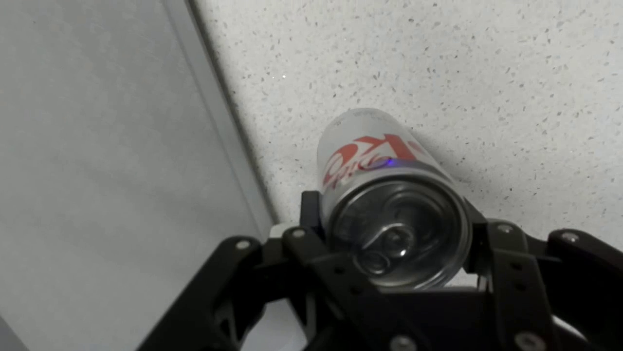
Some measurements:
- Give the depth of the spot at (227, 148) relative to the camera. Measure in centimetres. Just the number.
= 24.5
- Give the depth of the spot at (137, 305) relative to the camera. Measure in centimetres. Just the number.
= 32.2
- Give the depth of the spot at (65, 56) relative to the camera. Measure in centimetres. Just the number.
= 24.0
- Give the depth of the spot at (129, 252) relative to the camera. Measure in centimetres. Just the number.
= 29.9
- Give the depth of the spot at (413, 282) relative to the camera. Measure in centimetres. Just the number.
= 14.3
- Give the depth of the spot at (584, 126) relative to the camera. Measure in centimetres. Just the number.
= 24.7
